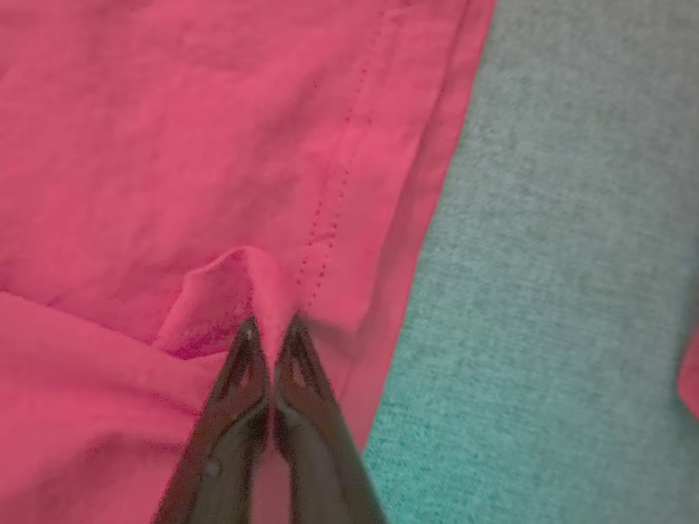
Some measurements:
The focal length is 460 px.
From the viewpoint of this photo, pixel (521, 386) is 11 cm away.
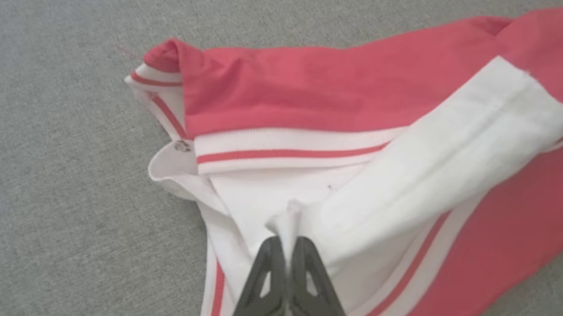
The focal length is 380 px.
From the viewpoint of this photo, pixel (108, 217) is 17 cm away.
